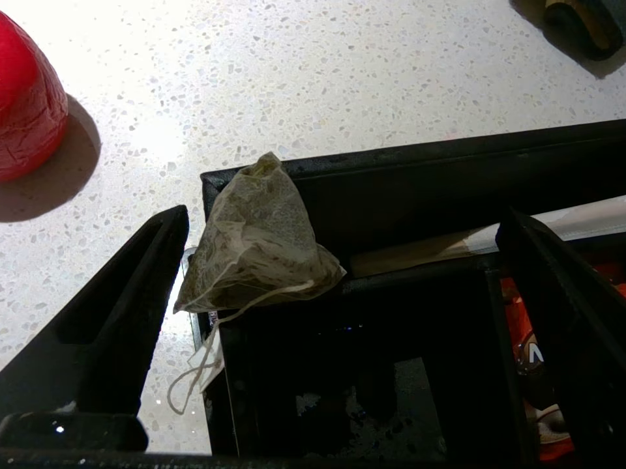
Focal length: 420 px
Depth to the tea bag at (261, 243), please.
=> 97 mm
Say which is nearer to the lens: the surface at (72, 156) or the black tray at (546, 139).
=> the black tray at (546, 139)
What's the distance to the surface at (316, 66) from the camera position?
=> 253 mm
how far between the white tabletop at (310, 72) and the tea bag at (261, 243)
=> 184 mm
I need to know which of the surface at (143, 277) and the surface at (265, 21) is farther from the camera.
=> the surface at (265, 21)
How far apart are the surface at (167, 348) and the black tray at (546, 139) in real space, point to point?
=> 173 mm
